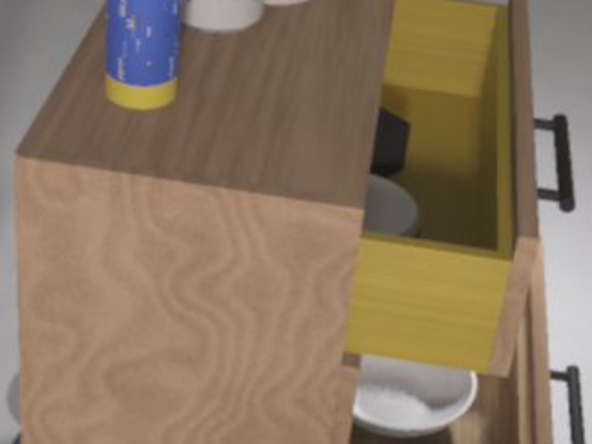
Input: What is the depth value of point (51, 68)? Roughly is fine. Reply in plain English.
Output: The z-distance from the camera to point (51, 68) is 195 centimetres.
Input: What is the depth value of point (24, 102)? Roughly is fine. Reply in plain English.
Output: The z-distance from the camera to point (24, 102) is 186 centimetres.
Input: What is the depth value of point (161, 137)? Roughly is fine. Reply in plain English.
Output: The z-distance from the camera to point (161, 137) is 75 centimetres.
Input: What is the depth value of point (46, 175)? Roughly is fine. Reply in plain English.
Output: The z-distance from the camera to point (46, 175) is 72 centimetres.
Input: What is the depth value of point (427, 306)? Roughly is fine. Reply in plain English.
Output: The z-distance from the camera to point (427, 306) is 76 centimetres.
Input: What is the depth value of point (305, 77)? Roughly is fine. Reply in plain English.
Output: The z-distance from the camera to point (305, 77) is 82 centimetres.
Input: Point (8, 397) — depth? Roughly is fine. Reply in plain English.
Output: The distance from the camera to point (8, 397) is 138 centimetres.
